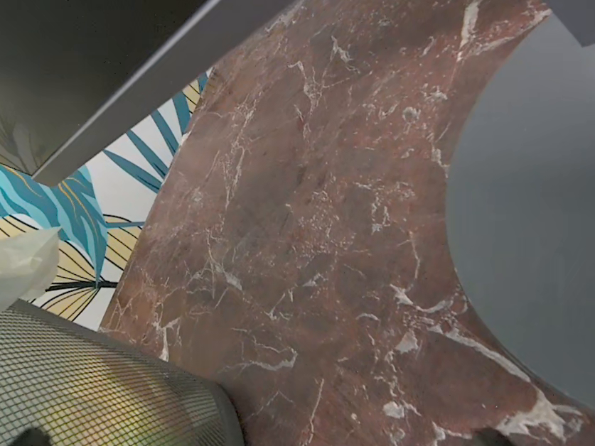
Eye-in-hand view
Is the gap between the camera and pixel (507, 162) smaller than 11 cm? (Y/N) N
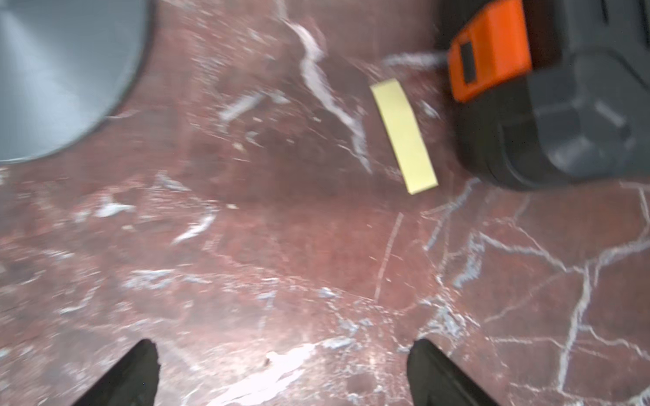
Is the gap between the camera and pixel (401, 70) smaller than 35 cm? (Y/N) Y
